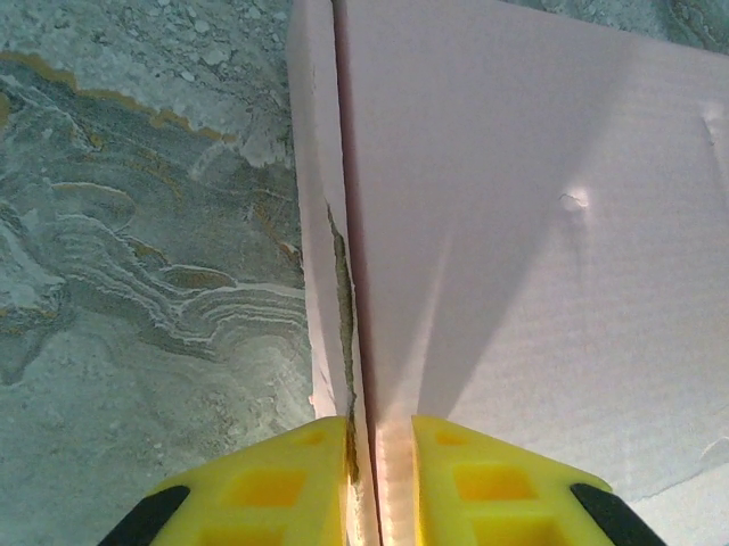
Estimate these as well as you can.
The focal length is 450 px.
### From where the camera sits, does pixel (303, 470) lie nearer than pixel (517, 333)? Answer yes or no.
Yes.

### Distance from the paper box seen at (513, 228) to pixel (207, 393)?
About 8.7 cm.

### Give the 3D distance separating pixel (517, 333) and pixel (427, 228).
About 3.5 cm.

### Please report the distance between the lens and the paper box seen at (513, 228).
About 11.5 cm.

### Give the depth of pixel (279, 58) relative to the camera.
About 11.9 cm.

